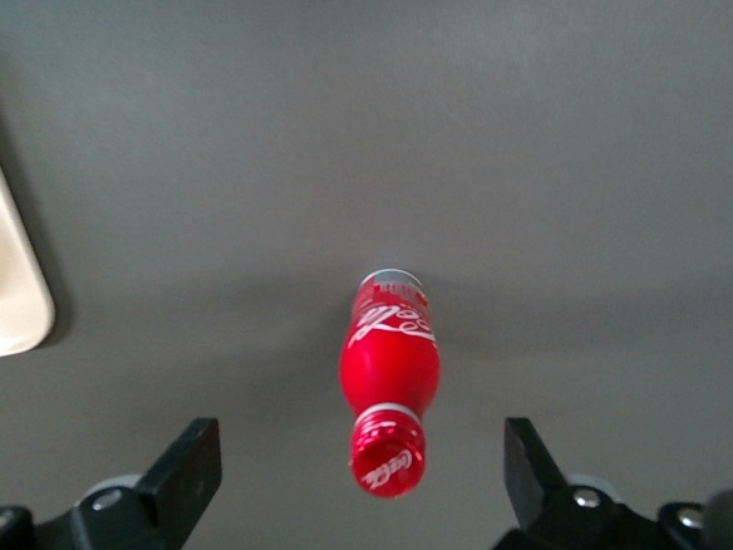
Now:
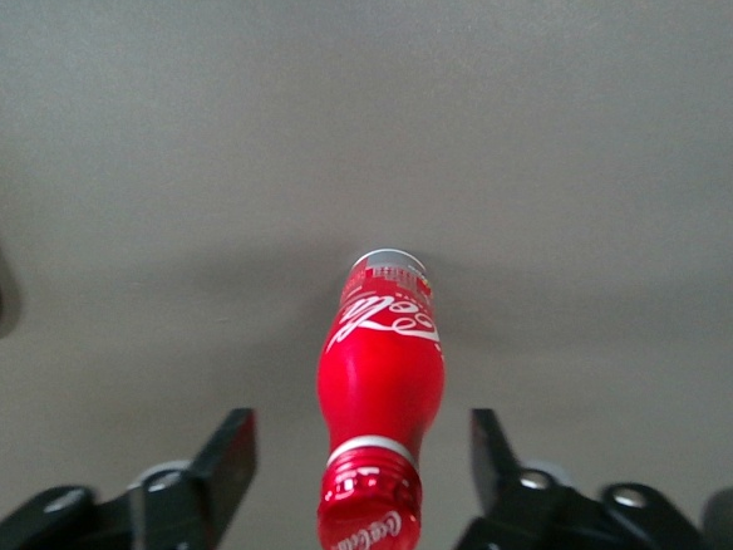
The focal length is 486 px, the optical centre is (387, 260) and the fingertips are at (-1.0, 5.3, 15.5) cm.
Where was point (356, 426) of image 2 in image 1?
[375, 397]
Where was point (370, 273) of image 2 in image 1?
[378, 288]
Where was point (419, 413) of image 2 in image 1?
[422, 391]
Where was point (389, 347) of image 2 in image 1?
[398, 343]
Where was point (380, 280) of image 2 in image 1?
[387, 294]
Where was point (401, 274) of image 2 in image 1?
[403, 289]
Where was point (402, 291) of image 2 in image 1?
[405, 303]
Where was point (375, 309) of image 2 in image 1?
[385, 315]
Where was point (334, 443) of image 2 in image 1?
[358, 411]
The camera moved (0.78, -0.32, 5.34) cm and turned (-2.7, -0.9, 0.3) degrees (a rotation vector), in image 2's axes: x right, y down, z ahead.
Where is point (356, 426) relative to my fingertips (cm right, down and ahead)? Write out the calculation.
Same point in image 1: (375, 397)
Lens distortion: small
Without the rotation = (375, 397) rotated by (2.7, 0.9, -0.3) degrees = (383, 373)
Disparity in y = 373 - 426 = -53 px
Pixels from centre = 373 - 260 = 113 px
Depth = (focal length * move down - pixels from centre * move ahead) / disparity = (486 * (-0.32) - 113 * 5.34) / (-53) = (-155.52 - 603.42) / (-53) = -758.94 / (-53) = 14.3 cm
Right of the camera = (x - centre x) * depth / focal length = (356 - 387) * 14.3 / 486 = -0.9 cm
Down from the camera = (y - centre y) * depth / focal length = (426 - 260) * 14.3 / 486 = 4.9 cm
Offset = (right, down, depth) - fingertips = (-0.9, 4.9, 14.3) - (-1.0, 5.3, 15.5) = (0.1, -0.4, -1.2) cm
Between the fingers? yes
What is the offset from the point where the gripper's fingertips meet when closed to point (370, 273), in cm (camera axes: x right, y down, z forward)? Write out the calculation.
Same point in image 1: (378, 288)
Lens distortion: small
Without the rotation = (378, 288) rotated by (2.7, 0.9, -0.3) degrees = (386, 265)
Disparity in x = 386 - 370 = 16 px
Pixels from centre = 386 - 387 = -1 px
Depth = (focal length * move right - pixels from centre * move ahead) / disparity = (486 * 0.78 - (-1) * 5.34) / 16 = (379.08 - (-5.34)) / 16 = 384.42 / 16 = 24.0 cm
Right of the camera = (x - centre x) * depth / focal length = (370 - 387) * 24.0 / 486 = -0.8 cm
Down from the camera = (y - centre y) * depth / focal length = (273 - 260) * 24.0 / 486 = 0.6 cm
Offset = (right, down, depth) - fingertips = (-0.8, 0.6, 24.0) - (-1.0, 5.3, 15.5) = (0.2, -4.7, 8.5) cm
Between the fingers? no
